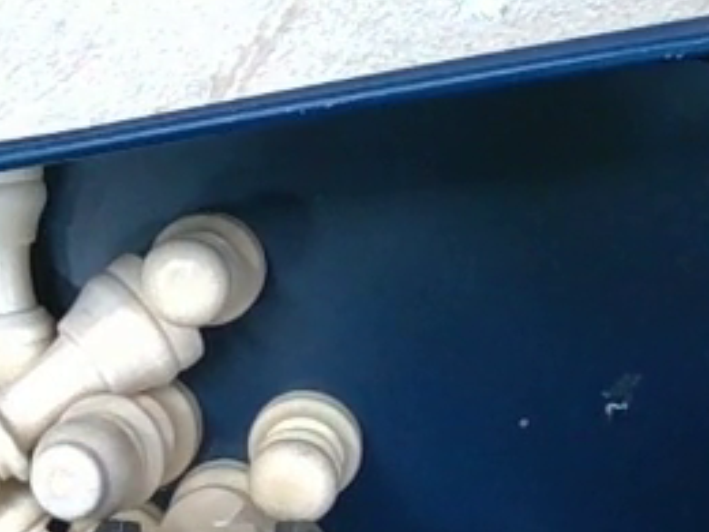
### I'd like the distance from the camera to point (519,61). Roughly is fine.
11 cm

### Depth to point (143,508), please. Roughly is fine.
16 cm

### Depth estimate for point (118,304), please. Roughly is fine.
15 cm

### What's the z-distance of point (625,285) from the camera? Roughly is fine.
17 cm

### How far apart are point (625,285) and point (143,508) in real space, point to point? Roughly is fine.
7 cm

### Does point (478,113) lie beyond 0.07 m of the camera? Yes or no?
yes

